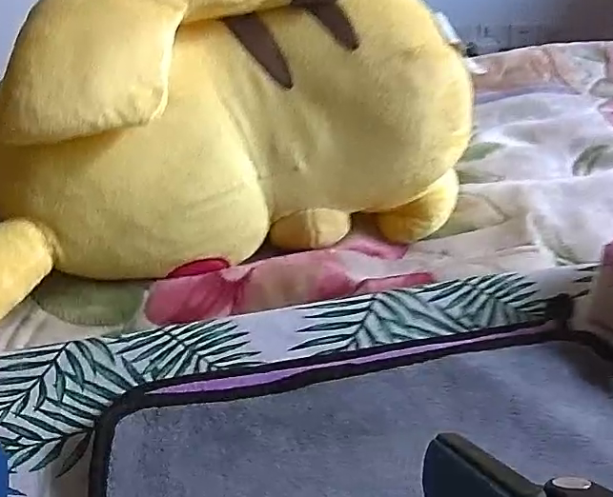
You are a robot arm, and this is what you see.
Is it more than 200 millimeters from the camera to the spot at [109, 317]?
yes

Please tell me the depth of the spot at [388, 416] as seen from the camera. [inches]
14.0 inches

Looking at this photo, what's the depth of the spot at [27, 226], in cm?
45.1 centimeters

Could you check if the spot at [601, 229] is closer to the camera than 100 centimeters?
yes

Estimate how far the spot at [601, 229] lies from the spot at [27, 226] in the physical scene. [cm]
45.5 centimeters

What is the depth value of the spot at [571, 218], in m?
0.577 meters

